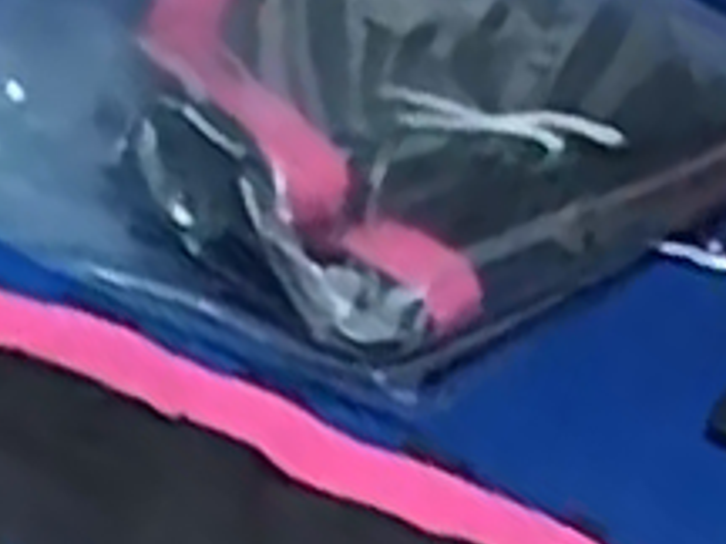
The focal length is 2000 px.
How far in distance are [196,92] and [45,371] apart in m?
0.16

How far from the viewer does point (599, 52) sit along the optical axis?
1.04 metres

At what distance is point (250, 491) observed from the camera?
0.78 meters

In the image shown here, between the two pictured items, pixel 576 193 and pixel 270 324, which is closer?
pixel 270 324

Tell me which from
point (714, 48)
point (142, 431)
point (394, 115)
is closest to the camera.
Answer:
point (142, 431)

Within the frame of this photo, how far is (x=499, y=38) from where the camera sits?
1.00 meters

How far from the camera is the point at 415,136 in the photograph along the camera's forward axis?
0.94 metres

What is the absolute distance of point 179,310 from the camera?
0.90 m

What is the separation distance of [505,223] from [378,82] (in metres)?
0.09

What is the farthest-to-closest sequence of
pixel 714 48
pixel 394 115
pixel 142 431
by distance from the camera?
pixel 714 48 → pixel 394 115 → pixel 142 431

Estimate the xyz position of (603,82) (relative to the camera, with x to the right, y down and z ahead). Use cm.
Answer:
(13.0, -10.3, 108.0)

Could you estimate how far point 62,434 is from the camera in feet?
2.62

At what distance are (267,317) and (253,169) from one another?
6.5cm

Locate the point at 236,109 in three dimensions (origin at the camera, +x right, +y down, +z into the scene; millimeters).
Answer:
(-55, -72, 895)

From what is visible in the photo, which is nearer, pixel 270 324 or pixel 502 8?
pixel 270 324

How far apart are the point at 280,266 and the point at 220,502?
0.13m

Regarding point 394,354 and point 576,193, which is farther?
point 576,193

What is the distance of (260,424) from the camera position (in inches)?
32.00

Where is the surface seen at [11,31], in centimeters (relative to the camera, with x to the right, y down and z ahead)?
(-18.0, -12.3, 105.2)

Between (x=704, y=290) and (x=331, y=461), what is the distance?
0.30 meters

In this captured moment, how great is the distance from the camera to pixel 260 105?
890mm

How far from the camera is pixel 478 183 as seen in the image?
94.1 cm
